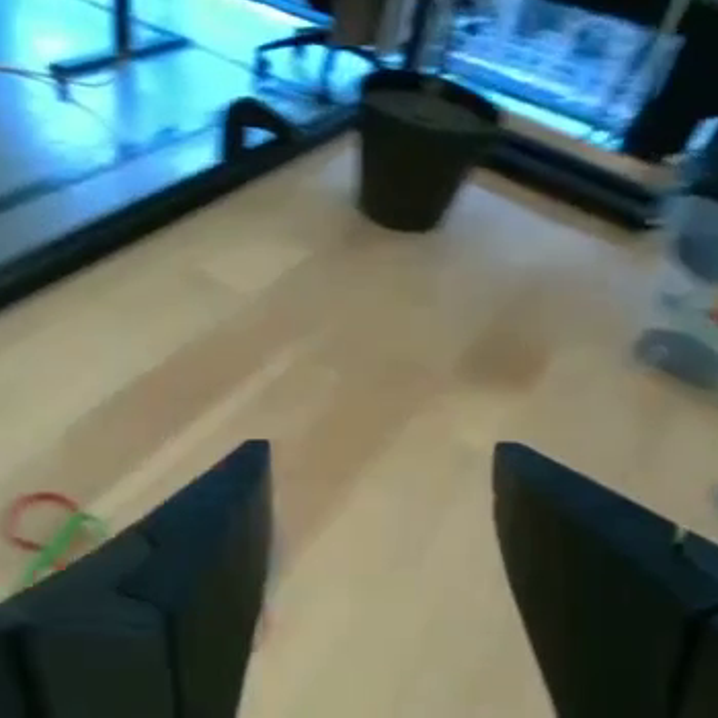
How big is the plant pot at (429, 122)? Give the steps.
Actual span ~ 12.4 cm
Edges: (426, 231), (429, 77)
Span in the image = sqrt((429 - 426)**2 + (231 - 77)**2) = 154 px
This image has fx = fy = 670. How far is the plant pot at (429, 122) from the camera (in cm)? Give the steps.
Distance = focal length * actual span / span in the image = 670 * 12.4 / 154 = 53.9 cm
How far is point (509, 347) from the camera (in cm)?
47.5
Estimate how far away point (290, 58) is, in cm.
331.5
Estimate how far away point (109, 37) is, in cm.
315.7
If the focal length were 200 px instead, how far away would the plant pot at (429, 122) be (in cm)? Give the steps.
Distance = focal length * actual span / span in the image = 200 * 12.4 / 154 = 16.1 cm
